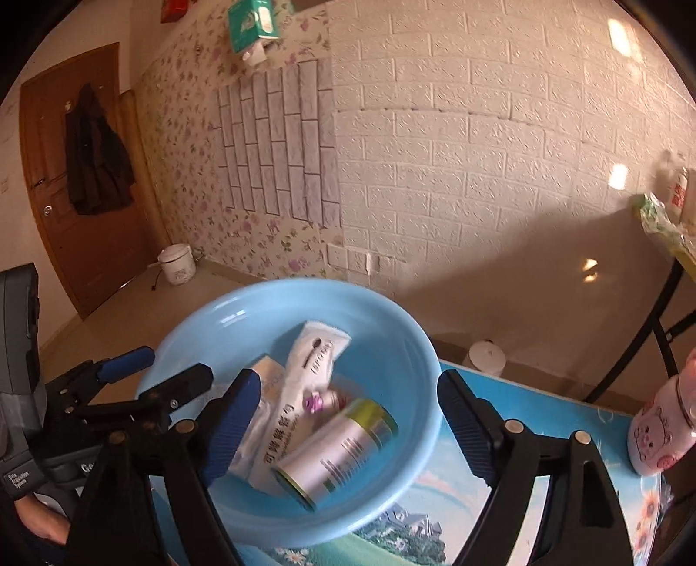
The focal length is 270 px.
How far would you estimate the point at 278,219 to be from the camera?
103.5 centimetres

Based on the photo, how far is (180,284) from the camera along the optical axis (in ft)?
4.928

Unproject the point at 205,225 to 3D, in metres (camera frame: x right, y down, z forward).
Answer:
(-0.834, -0.429, 1.353)

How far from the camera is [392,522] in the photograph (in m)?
0.164

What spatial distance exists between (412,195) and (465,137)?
23.5 cm

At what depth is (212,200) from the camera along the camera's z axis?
3.895 feet

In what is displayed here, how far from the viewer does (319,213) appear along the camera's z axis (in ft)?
3.000

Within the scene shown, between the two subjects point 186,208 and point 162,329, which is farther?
point 186,208

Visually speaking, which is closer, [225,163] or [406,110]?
[406,110]

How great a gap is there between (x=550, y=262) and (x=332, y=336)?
2.221 ft

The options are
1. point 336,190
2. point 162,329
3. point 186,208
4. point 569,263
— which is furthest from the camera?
point 186,208

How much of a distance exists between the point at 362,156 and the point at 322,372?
0.682 m

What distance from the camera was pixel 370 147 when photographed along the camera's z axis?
678mm

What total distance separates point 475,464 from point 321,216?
927mm

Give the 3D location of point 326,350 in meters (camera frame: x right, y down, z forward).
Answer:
(-0.021, 0.049, 0.253)

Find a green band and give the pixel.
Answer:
(339, 449)

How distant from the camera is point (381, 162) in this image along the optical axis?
68.9 centimetres

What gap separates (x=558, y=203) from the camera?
489 mm

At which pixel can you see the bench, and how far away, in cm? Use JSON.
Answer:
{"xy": [544, 418], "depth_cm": 22.1}
